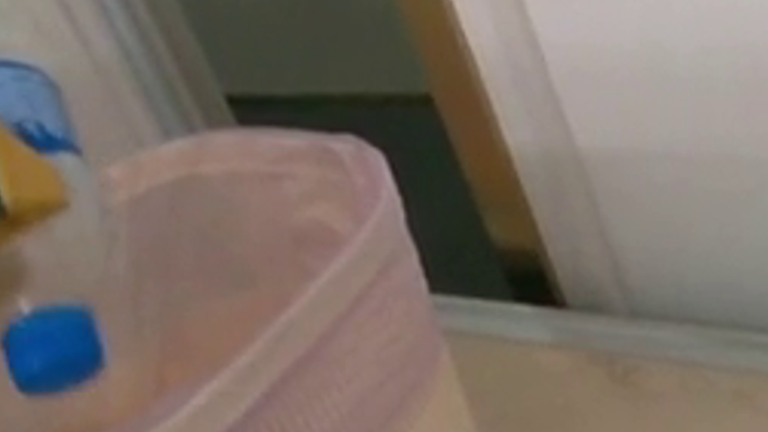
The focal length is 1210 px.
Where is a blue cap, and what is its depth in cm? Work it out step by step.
Position in the image: (53, 347)
Opposite edges: (6, 365), (99, 334)
Size in the image = √((99 − 6)² + (365 − 334)²) = 98 px
Actual size ≈ 3.0 cm
Depth = focal length × actual size / size in the image = 1210 × 3.0 / 98 = 37.0 cm
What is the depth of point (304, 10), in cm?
309.2
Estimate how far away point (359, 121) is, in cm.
315.2
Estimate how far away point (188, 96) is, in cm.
100.5
